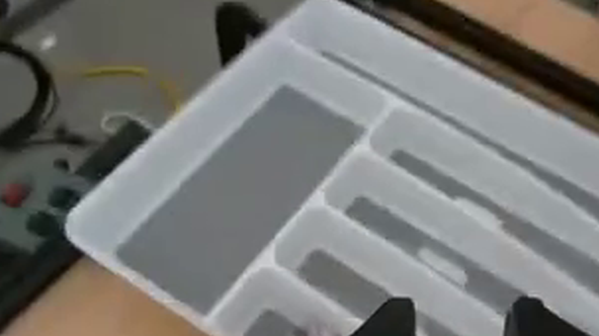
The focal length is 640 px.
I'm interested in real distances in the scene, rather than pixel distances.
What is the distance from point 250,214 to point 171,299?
0.096 metres

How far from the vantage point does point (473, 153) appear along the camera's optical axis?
1.632 ft

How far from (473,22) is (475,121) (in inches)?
5.10

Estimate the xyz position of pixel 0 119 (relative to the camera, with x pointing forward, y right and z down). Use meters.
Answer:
(1.646, -0.688, -0.108)

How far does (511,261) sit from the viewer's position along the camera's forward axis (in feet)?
1.490

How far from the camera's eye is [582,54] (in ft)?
1.949

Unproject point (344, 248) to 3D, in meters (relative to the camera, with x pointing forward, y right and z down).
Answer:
(0.467, 0.034, 0.059)

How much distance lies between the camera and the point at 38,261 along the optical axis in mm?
471

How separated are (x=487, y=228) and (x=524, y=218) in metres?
0.032

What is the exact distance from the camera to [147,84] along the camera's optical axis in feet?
5.751

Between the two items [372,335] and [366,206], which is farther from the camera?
[366,206]

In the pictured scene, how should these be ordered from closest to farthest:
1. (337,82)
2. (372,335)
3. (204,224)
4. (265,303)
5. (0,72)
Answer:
(372,335) < (265,303) < (204,224) < (337,82) < (0,72)

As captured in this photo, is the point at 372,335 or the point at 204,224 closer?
the point at 372,335

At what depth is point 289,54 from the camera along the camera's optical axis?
1.870 feet

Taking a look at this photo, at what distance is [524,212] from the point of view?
1.548ft

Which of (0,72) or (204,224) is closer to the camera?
(204,224)

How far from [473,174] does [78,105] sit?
1.402 meters

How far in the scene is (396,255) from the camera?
17.81 inches

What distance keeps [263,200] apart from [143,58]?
138.6 centimetres

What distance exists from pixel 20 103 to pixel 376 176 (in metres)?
1.390

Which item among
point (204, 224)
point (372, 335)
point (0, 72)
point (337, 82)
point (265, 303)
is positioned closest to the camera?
point (372, 335)

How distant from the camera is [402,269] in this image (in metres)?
0.451

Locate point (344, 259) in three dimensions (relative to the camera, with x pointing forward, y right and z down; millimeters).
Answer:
(465, 34, 67)
